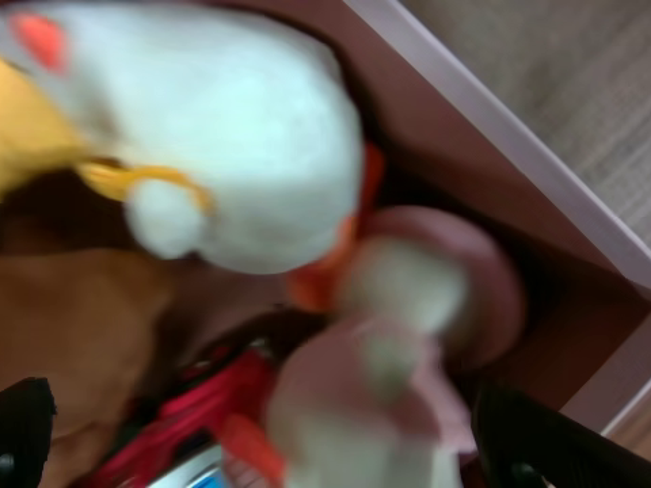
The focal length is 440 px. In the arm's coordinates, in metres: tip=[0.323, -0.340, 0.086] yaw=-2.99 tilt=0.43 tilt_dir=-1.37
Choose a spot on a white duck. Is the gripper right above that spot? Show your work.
White duck: pixel (193, 87)
Spot straight below the gripper: (268, 318)
Error right in the image ≈ -0.019 m
Error up in the image ≈ 0.074 m
Image right, in the arm's axes = (cos(yaw), sin(yaw)) = (cos(-2.99), sin(-2.99)) = (-0.989, -0.151)
Image up, in the arm's axes = (-sin(yaw), cos(yaw)) = (0.151, -0.989)
Move = error right × image right + error up × image up = -0.019 × (-0.989, -0.151) + 0.074 × (0.151, -0.989) = (0.030, -0.070) m
Target = tip + move = (0.323, -0.340) + (0.030, -0.070) = (0.353, -0.410) m
Distance to move = √(0.030² + (-0.070)²) = 0.076 m
Lined up (within 0.02 m)? 0.076 ≥ 0.02, so no
